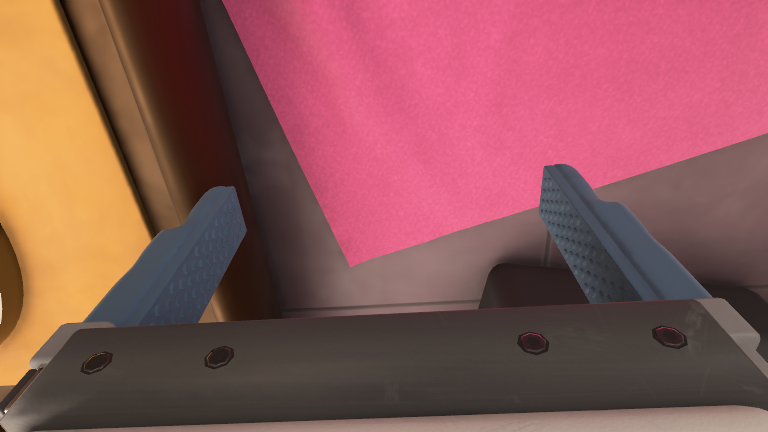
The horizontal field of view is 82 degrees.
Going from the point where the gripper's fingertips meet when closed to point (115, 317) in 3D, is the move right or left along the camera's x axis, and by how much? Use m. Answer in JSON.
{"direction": "left", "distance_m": 0.063}

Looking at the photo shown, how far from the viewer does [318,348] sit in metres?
0.072

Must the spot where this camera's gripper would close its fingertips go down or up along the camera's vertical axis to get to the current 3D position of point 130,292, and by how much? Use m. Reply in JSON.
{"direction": "down", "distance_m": 0.025}

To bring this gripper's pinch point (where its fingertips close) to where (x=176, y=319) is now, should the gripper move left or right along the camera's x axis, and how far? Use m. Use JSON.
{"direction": "left", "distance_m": 0.056}

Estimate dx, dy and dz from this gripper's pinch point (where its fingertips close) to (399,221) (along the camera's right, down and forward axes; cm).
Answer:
(0.8, 1.0, 10.8)

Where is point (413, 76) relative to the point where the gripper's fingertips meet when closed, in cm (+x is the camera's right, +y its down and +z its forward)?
(1.4, -6.6, 6.4)

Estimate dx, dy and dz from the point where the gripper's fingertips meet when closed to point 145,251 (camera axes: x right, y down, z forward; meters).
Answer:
(-0.070, 0.016, -0.038)

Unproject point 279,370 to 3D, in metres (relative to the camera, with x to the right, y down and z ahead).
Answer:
(-0.016, 0.024, 0.069)

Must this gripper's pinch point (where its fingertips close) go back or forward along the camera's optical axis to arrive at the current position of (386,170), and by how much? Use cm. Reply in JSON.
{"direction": "forward", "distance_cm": 9.1}

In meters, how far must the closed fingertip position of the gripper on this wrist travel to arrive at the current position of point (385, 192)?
0.099

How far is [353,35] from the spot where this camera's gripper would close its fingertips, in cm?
9.5

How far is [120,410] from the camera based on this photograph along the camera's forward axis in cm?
6.4

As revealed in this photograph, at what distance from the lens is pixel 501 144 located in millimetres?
246

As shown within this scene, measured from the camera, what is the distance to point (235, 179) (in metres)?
0.239

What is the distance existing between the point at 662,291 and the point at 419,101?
16.5cm

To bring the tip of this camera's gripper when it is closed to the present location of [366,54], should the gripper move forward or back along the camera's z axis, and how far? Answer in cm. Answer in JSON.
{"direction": "forward", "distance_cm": 5.4}

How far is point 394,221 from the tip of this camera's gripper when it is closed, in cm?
10.9

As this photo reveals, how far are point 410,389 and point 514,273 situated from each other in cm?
21.9

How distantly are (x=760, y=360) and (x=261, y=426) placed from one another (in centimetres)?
8.6

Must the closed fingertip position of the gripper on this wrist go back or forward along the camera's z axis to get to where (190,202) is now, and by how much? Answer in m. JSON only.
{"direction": "forward", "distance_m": 0.027}
